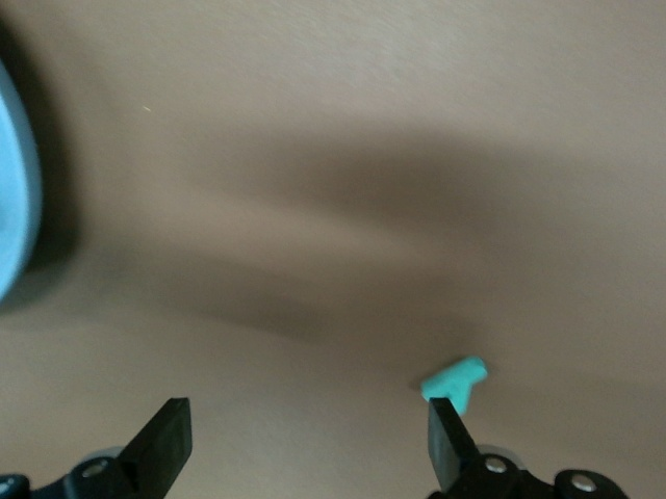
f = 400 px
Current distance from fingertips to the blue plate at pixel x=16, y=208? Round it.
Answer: 7 in
